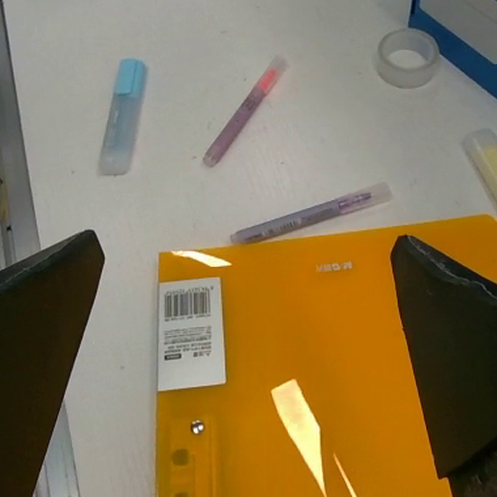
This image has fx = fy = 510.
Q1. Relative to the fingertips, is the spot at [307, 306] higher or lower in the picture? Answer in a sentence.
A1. In the picture, the spot at [307, 306] appears lower than the fingertips.

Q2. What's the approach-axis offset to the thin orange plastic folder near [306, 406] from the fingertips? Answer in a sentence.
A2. The forward distance from the fingertips along the approach axis to the thin orange plastic folder near [306, 406] is 0.5 in.

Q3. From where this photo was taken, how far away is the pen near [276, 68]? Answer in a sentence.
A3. The pen near [276, 68] has a depth from the camera of 17.8 in.

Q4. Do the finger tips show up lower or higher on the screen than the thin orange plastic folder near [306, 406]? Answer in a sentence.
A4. The finger tips are higher in the photo.

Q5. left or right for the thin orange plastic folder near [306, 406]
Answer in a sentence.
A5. Relative to the end effector, the thin orange plastic folder near [306, 406] falls on the right.

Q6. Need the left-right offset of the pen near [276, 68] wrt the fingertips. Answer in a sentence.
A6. Seen from the wrist camera, the pen near [276, 68] is offset from the fingertips by 0.5 in right.

